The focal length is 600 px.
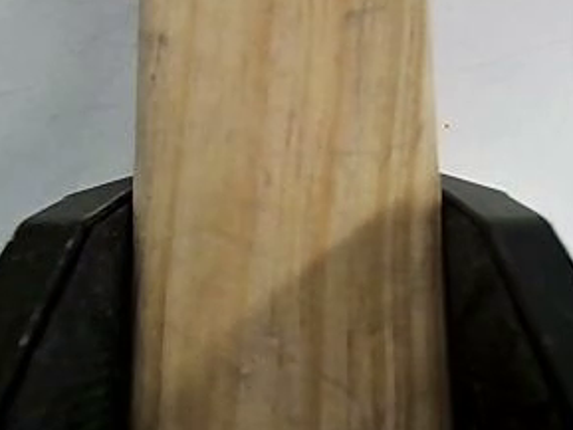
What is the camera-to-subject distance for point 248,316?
0.076m

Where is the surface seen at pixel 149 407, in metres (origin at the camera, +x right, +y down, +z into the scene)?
(-0.017, 0.023, 0.077)

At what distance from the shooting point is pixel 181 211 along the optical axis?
0.254 ft

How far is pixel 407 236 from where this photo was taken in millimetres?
77

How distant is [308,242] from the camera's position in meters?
0.077

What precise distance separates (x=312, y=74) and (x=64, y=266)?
0.038m

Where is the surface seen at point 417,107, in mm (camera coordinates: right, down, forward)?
(17, -14, 78)

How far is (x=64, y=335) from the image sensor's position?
0.209 feet

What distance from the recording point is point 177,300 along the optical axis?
7.7 cm

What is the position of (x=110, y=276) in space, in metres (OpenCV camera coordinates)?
(-0.022, 0.007, 0.075)

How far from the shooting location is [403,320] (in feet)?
0.250

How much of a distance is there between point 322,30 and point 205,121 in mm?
20

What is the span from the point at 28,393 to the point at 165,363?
0.065 feet

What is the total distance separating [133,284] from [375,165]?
35 mm

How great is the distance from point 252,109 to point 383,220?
2.2cm

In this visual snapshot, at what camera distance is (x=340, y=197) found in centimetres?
7.7

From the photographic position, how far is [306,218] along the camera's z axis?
7.7cm

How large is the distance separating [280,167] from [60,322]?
0.103 ft
